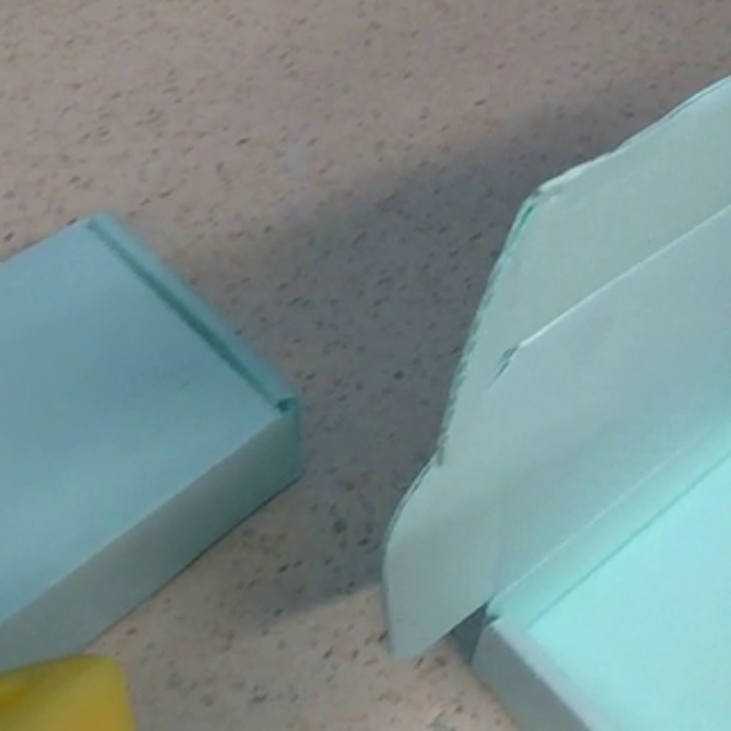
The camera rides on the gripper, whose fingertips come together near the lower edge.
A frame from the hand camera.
In the gripper's forward direction, the gap from the tips to the paper box at (686, 527) measures 180 millimetres.
Lining my fingers up with the paper box at (686, 527) takes a sideways move of 70 millimetres right.
